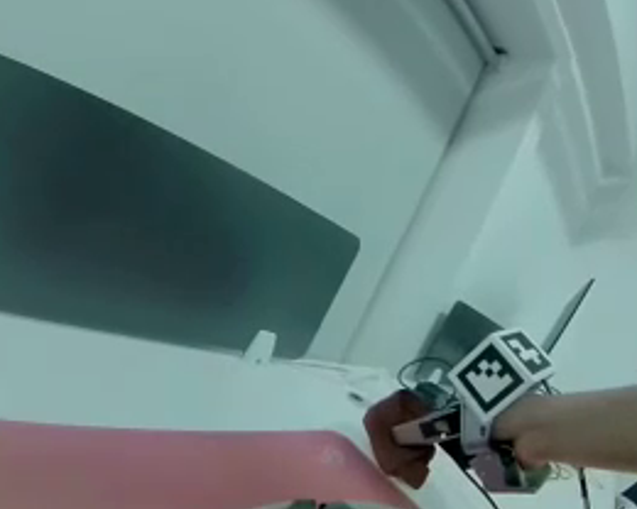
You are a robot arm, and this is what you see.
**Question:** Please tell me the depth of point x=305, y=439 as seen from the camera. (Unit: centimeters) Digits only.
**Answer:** 39.8

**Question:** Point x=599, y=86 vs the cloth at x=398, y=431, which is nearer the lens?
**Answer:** cloth at x=398, y=431

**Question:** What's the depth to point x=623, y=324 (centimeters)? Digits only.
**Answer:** 144.4

